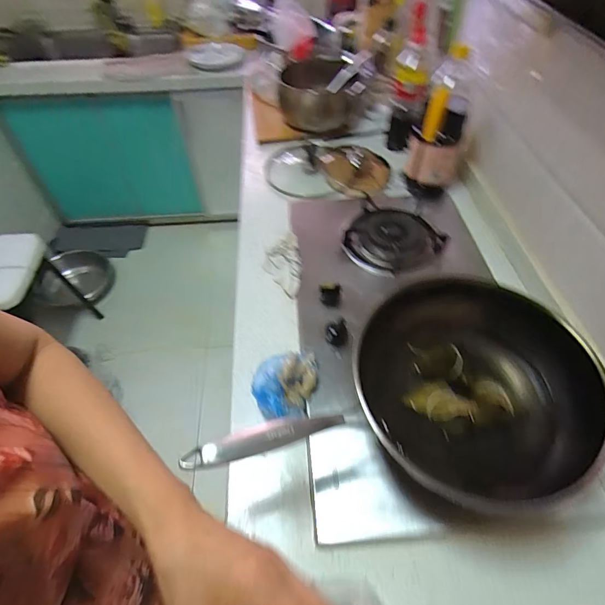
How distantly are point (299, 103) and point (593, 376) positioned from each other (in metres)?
0.964

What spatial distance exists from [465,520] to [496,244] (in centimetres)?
63.1

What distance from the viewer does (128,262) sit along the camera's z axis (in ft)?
6.034

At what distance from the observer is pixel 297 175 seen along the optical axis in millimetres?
1021

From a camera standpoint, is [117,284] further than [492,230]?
Yes

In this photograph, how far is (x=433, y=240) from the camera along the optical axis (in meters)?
0.777

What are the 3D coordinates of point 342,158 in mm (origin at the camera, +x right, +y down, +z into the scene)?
(108, -388, 984)

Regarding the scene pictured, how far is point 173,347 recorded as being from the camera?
1528 mm

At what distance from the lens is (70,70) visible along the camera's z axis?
50.31 inches

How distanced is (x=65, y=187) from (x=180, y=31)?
3.023ft

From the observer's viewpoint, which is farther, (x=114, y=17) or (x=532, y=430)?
(x=114, y=17)

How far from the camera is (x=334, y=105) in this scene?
1.033 metres

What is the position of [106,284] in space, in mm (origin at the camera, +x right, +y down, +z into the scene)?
(-957, -87, 1785)

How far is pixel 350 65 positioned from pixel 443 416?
1.099 meters

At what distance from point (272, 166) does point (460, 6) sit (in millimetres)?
696

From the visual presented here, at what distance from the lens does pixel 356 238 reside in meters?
0.796

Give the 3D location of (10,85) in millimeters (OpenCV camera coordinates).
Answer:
(-1028, -764, 1290)

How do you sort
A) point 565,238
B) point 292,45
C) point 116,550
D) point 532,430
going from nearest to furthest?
point 116,550 → point 532,430 → point 565,238 → point 292,45

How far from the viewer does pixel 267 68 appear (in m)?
1.147

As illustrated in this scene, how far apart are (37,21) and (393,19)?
128.8 centimetres

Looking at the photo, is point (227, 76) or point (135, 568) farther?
point (227, 76)

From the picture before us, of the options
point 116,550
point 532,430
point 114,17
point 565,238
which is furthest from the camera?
point 114,17

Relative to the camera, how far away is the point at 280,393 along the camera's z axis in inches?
21.67
